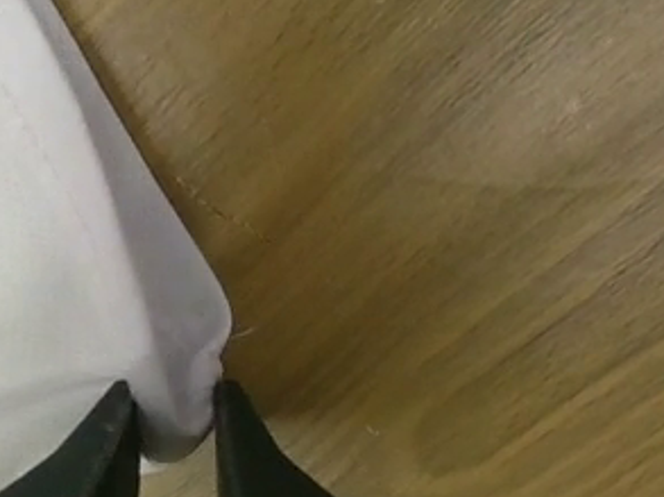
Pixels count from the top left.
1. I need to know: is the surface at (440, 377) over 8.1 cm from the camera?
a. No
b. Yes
b
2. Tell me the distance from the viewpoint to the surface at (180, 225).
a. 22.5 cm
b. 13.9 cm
b
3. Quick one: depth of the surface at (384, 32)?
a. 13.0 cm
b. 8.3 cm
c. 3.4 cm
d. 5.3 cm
a
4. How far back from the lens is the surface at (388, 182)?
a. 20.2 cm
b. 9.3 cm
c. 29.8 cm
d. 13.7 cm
d
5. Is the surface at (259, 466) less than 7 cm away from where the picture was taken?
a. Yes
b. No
b
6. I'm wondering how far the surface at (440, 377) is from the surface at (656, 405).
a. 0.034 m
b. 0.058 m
a
